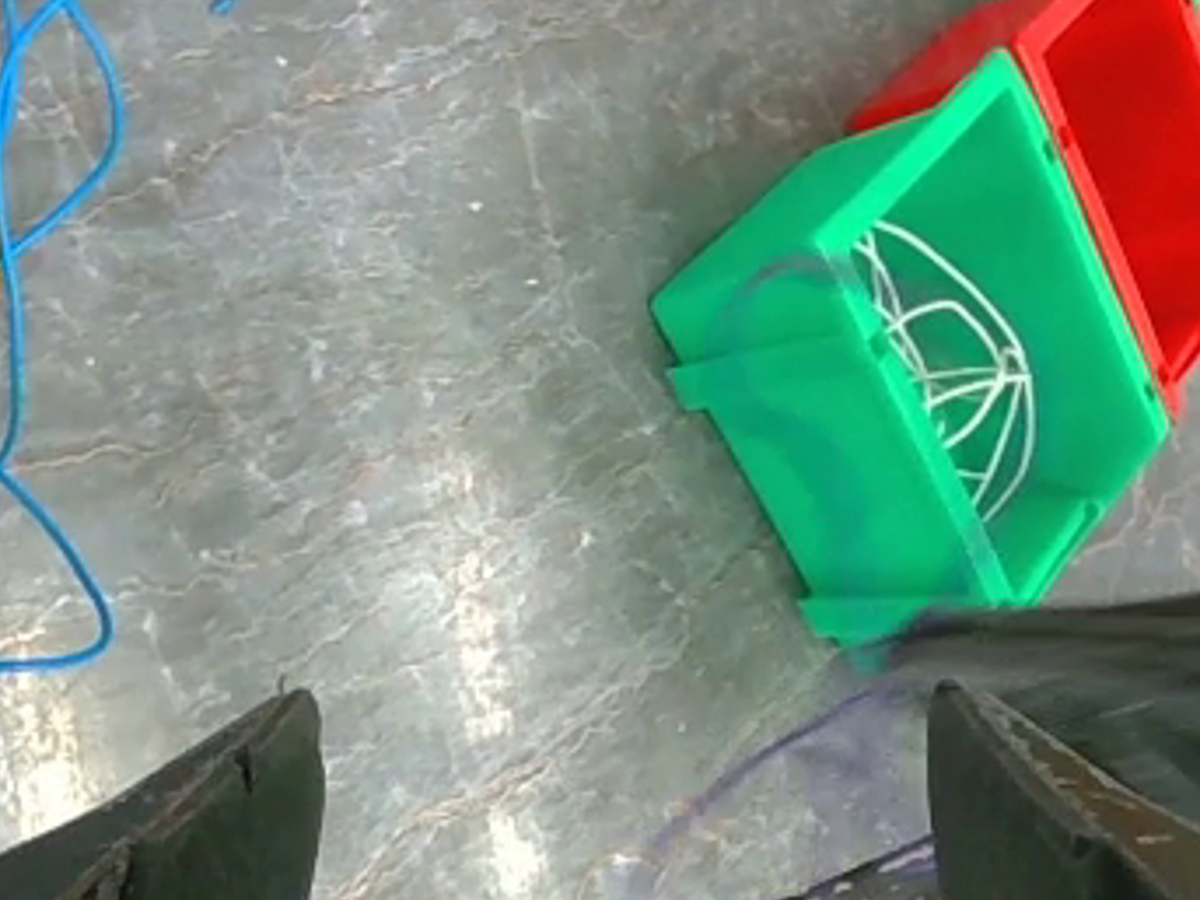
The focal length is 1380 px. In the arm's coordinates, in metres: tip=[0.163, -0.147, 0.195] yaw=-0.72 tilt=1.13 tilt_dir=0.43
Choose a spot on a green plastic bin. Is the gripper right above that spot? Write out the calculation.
Green plastic bin: at (778, 337)
Going straight down, the gripper lands at: (50, 714)
Gap right in the picture ≈ 0.172 m
Gap up in the picture ≈ 0.099 m
Picture right, in the arm's axes = (cos(yaw), sin(yaw)) = (cos(-0.72), sin(-0.72)) = (0.752, -0.659)
Picture up, in the arm's axes = (-sin(yaw), cos(yaw)) = (0.659, 0.752)
Move = gap right × picture right + gap up × picture up = 0.172 × (0.752, -0.659) + 0.099 × (0.659, 0.752) = (0.195, -0.039) m
Goal = tip + move = (0.163, -0.147) + (0.195, -0.039) = (0.358, -0.186) m
Distance to move = √(0.195² + (-0.039)²) = 0.199 m
Lined up (within 0.02 m)? 0.199 ≥ 0.02, so no
